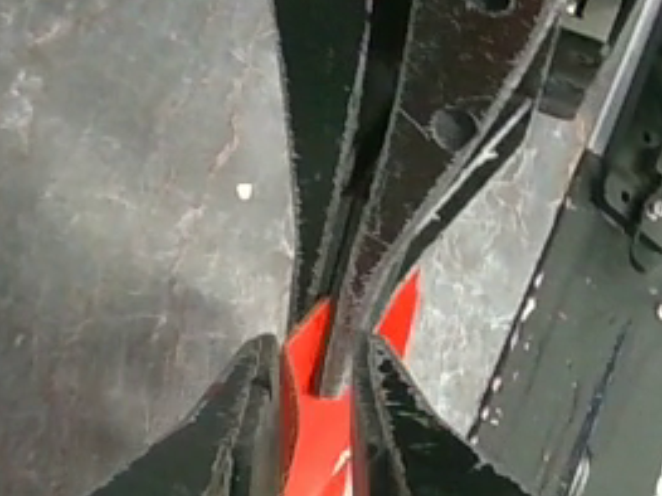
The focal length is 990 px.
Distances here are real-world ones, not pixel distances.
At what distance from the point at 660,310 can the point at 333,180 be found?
1.252 feet

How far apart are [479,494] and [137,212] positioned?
1.065 feet

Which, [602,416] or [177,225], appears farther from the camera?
[602,416]

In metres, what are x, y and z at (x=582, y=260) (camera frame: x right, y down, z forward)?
(0.129, 0.006, 0.507)

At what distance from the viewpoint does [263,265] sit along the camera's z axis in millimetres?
420

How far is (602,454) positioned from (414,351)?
120mm

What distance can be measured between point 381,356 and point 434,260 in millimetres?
335

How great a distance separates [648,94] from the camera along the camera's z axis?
0.536 metres

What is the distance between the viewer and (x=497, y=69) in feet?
0.517

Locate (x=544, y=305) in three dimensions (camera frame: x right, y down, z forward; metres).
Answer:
(0.106, 0.029, 0.493)

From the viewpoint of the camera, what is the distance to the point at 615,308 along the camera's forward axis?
1.681 ft

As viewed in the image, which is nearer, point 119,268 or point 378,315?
point 378,315

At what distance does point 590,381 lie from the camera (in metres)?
0.498

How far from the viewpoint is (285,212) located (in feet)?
1.407

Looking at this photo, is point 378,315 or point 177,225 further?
point 177,225

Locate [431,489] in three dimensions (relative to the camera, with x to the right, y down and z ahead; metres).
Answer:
(0.009, 0.021, 0.087)

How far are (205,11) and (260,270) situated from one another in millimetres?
114

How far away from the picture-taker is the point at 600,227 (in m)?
0.517

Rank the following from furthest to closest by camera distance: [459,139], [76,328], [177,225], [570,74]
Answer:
[177,225] > [76,328] > [570,74] > [459,139]

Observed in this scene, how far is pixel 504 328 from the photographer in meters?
0.479

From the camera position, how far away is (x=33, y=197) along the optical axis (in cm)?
37.6

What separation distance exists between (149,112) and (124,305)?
8.1cm

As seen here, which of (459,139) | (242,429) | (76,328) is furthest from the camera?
(76,328)
